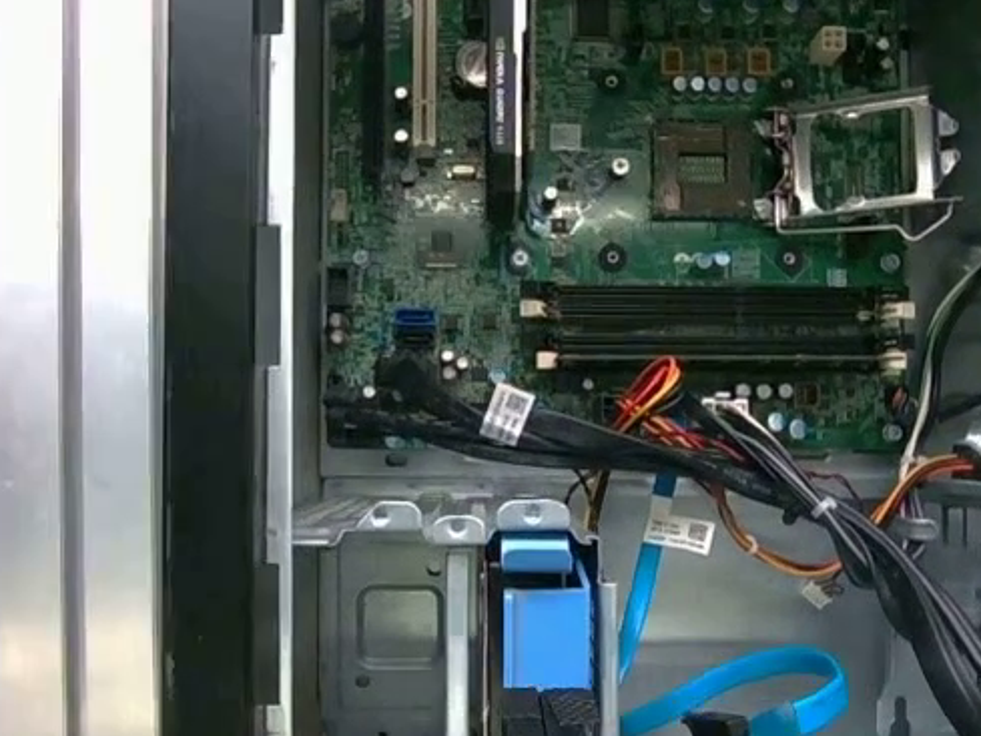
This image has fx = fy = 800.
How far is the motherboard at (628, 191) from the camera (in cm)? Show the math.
True size ≈ 24.0 cm
Edges: (325, 191), (917, 191)
Apparent size = 917 - 325 = 592 px
Depth = focal length · true size / apparent size = 800 · 24.0 / 592 = 32.4 cm
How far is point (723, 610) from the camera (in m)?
0.35
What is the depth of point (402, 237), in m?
0.33
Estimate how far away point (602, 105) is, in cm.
33.7
